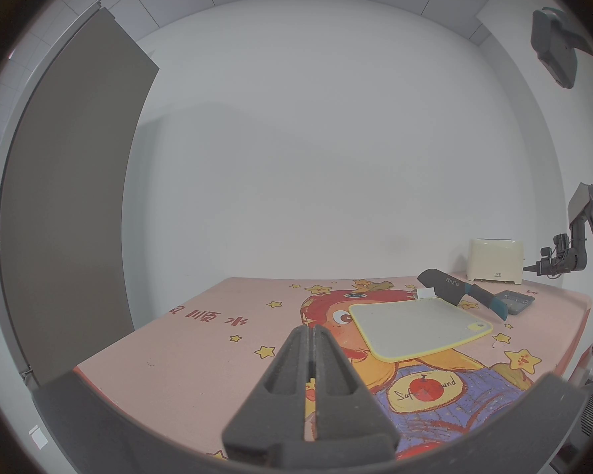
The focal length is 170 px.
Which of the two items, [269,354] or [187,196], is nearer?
[269,354]

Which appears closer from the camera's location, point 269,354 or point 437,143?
point 269,354

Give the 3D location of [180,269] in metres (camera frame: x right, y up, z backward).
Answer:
(-0.502, -0.139, -0.660)

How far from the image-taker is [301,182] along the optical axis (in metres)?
0.632

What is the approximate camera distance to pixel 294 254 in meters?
0.637

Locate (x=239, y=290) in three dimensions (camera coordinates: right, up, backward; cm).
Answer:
(-17.1, -16.1, -49.7)

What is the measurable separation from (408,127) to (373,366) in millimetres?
883

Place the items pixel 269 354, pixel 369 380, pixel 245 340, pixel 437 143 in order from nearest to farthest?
pixel 369 380 < pixel 269 354 < pixel 245 340 < pixel 437 143

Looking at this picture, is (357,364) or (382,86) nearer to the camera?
(357,364)

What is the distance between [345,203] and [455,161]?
62.6 centimetres

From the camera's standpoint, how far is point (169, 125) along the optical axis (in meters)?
0.657

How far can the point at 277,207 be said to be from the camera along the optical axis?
638 millimetres

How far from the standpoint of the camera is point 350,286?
540mm

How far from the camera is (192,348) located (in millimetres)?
212

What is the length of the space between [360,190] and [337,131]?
261 mm

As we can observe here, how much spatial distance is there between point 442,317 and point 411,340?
122 mm

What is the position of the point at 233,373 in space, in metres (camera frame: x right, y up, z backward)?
(-0.080, -0.169, -0.174)

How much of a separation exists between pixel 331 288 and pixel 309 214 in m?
0.276

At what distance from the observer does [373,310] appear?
34.0 cm

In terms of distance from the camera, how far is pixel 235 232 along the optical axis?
646 millimetres

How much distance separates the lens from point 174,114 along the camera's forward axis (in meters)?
0.656

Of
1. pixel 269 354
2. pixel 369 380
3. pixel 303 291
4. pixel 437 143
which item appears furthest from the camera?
pixel 437 143

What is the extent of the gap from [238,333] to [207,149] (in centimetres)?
71.7
